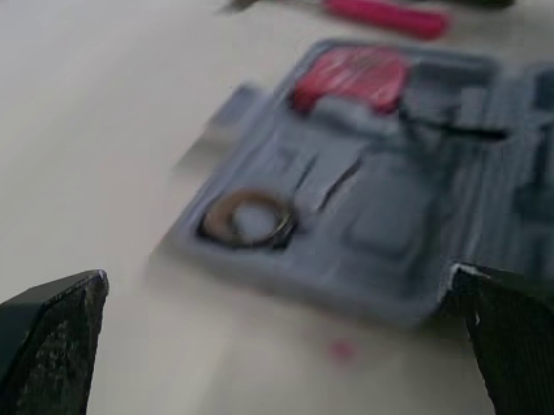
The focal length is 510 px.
Question: Report the depth value at pixel (316,195). I need it in millimetres. Leave out the unit.
Answer: 238

Question: What depth does the camera see pixel (189,169) at? I need it in millimetres. Leave out the unit.
Answer: 282

Question: closer one? pixel (269,390) / pixel (241,22)
Answer: pixel (269,390)

